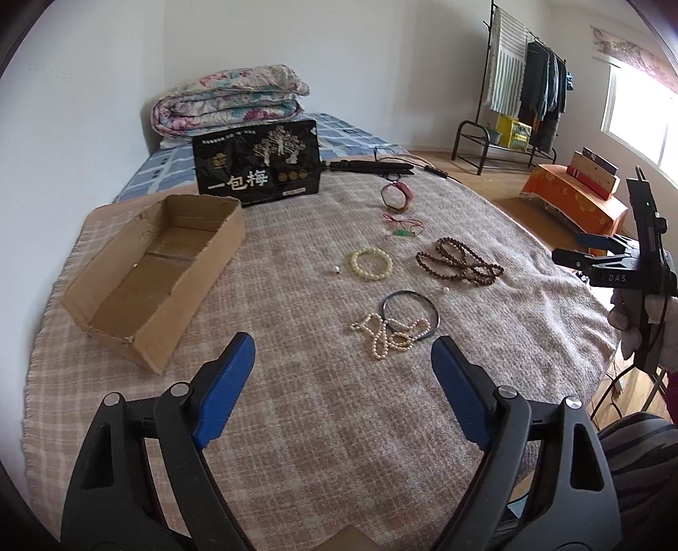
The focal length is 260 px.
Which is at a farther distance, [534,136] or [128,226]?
[534,136]

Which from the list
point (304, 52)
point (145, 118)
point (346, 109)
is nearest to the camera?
point (145, 118)

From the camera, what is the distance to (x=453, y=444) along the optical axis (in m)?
0.179

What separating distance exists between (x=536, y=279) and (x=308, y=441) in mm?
402

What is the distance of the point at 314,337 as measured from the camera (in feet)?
0.867

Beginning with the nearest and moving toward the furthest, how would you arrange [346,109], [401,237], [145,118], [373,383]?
[373,383] → [401,237] → [145,118] → [346,109]

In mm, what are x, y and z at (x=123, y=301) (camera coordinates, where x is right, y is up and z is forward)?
(-291, -47, 259)

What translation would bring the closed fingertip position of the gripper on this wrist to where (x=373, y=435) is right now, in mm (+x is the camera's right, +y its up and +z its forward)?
(29, -111, 59)

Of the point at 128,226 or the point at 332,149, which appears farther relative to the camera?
the point at 332,149

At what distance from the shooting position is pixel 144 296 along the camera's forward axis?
0.273 meters

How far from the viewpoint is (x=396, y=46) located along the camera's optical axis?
1365mm

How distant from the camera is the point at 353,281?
33.0 centimetres

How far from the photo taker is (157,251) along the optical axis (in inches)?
13.29

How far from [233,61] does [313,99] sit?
1.999ft

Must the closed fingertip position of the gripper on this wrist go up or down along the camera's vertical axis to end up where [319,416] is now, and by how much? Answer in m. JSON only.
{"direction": "down", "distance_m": 0.097}

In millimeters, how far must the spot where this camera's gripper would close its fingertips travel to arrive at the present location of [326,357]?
129

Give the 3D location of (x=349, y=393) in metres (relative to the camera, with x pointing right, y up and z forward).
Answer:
(0.009, -0.116, 0.221)

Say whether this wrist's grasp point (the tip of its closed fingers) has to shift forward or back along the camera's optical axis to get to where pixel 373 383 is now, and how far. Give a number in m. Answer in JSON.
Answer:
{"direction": "forward", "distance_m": 0.098}

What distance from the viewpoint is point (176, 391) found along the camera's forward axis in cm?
6.6

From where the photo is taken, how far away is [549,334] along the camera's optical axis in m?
0.266

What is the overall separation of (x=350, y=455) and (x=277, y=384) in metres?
0.094

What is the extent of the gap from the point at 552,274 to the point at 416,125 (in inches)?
76.47

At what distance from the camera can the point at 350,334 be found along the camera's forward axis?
26.9 centimetres

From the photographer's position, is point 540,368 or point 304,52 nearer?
point 540,368

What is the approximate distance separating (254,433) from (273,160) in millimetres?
435

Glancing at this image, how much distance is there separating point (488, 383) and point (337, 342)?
7.84 inches

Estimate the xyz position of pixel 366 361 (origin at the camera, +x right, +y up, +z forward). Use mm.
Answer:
(26, -93, 246)
